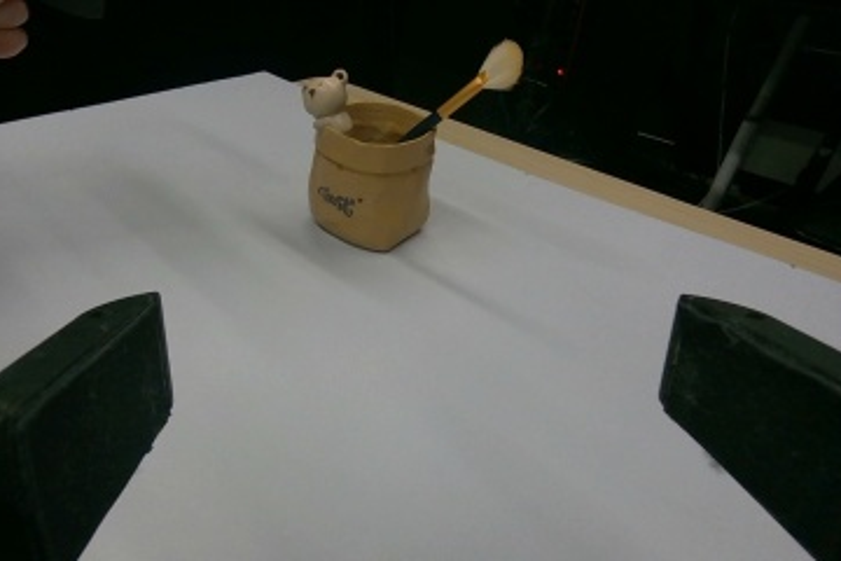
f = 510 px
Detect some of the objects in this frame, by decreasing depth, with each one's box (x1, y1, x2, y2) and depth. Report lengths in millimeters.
1. tan bear pen holder: [308, 103, 435, 252]; 309 mm
2. makeup brush: [399, 40, 523, 143]; 278 mm

